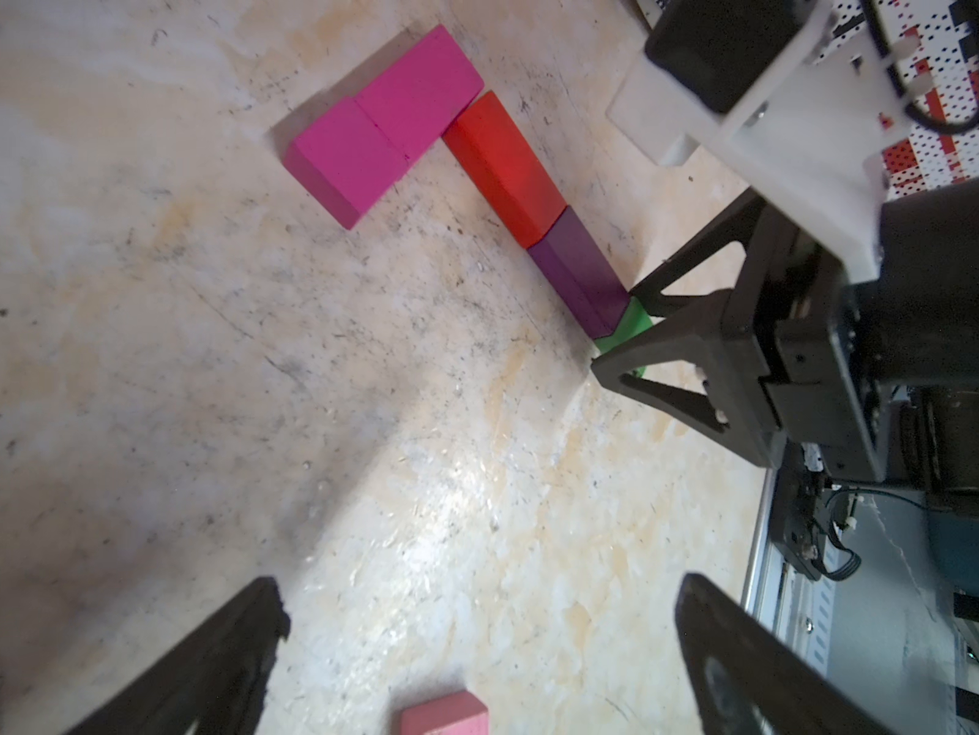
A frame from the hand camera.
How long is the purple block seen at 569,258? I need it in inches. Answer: Best guess, 2.3 in.
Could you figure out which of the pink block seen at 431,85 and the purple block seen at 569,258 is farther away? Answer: Probably the purple block.
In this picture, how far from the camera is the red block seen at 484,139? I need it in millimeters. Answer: About 178 mm.
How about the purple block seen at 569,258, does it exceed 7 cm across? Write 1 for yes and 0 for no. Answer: 0
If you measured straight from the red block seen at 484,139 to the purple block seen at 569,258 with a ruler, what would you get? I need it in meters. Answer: Approximately 0.065 m.
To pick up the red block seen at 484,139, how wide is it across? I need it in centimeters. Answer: Around 3.1 cm across.
